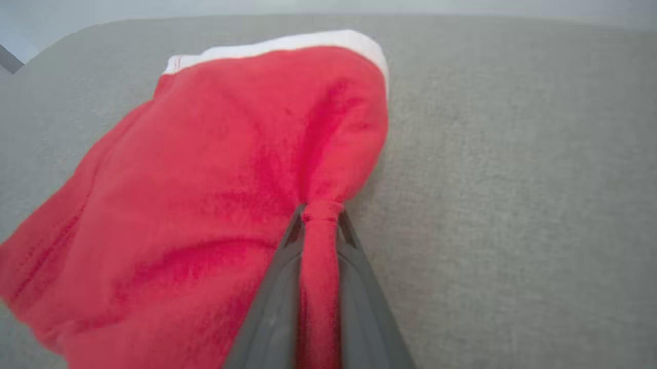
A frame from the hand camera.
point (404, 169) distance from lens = 5.1 inches
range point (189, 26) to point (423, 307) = 14.2 inches
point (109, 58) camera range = 11.3 inches
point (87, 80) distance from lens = 10.6 inches
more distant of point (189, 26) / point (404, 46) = point (189, 26)
